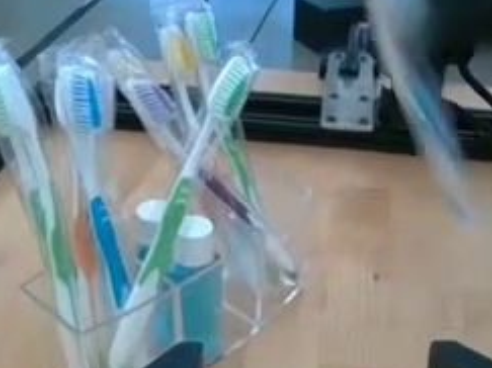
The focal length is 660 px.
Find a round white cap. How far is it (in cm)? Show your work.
Position in the image: (195, 245)
Endpoints: (195, 215), (195, 267)
Size in the image = 267 - 215 = 52 px
Real size ≈ 2.8 cm
Distance from the camera = focal length · real size / size in the image = 660 · 2.8 / 52 = 35.5 cm
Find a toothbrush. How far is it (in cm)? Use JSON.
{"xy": [227, 94], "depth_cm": 32.0}
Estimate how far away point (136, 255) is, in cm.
34.7
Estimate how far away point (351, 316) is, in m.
0.442
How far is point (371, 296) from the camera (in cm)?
45.7
